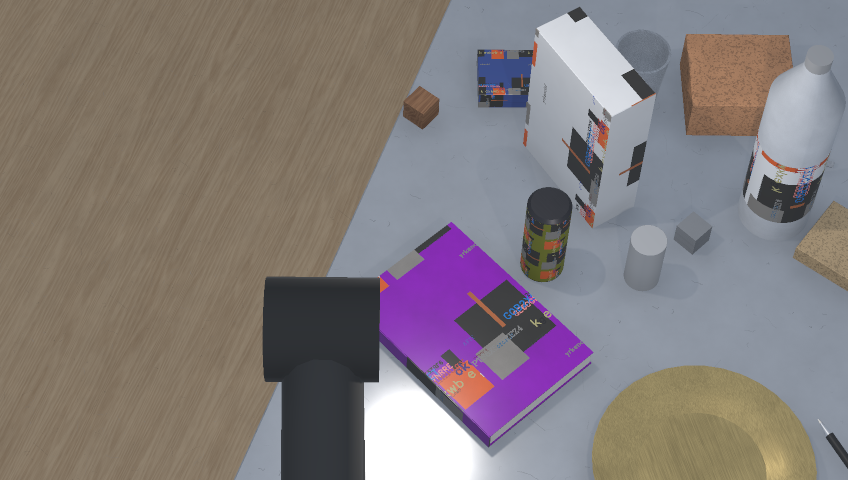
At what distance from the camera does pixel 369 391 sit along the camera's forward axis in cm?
231.5

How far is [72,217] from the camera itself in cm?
353.7

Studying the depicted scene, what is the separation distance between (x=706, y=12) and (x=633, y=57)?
0.19 metres

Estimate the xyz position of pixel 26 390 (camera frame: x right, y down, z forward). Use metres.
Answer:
(-0.671, 0.254, 3.343)

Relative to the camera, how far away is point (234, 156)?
3618mm

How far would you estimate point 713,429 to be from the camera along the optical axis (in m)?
2.29

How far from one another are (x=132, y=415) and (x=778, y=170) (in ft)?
4.58

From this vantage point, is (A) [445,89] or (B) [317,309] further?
(A) [445,89]

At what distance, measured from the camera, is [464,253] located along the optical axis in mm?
2392

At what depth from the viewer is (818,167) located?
7.631 feet

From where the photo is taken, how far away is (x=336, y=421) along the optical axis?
1451mm

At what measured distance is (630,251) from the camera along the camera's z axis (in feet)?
7.72

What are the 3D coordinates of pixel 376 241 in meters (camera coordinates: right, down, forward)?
(-0.058, 0.002, 2.430)

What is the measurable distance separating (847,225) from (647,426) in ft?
1.24

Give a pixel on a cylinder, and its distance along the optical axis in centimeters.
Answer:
(645,257), 233.6 centimeters

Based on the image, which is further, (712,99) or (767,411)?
(712,99)

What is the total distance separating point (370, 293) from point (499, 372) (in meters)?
0.86

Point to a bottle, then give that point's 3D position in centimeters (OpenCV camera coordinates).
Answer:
[792, 148], at (42.5, -10.6, 228.4)

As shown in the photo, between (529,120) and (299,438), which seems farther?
(529,120)
